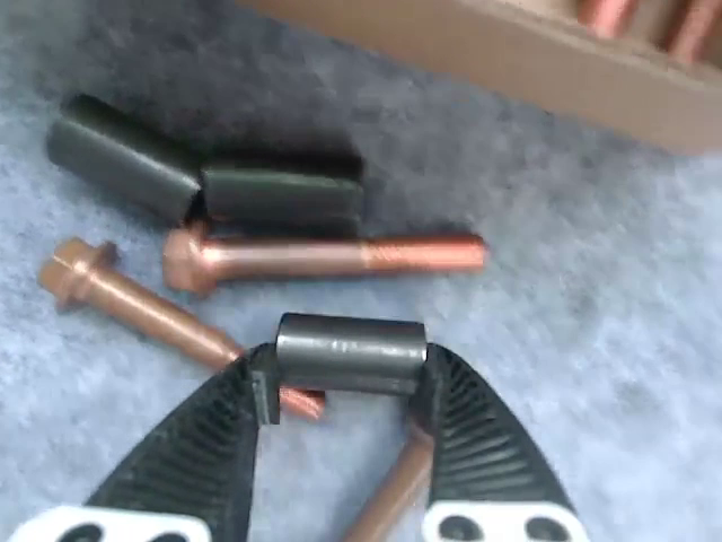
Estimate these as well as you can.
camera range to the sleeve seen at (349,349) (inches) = 4.5
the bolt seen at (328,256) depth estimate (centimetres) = 12.0
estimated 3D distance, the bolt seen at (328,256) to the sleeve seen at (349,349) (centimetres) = 2.2
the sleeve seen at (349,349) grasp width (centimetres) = 1.6
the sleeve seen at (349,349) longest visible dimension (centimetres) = 3.3
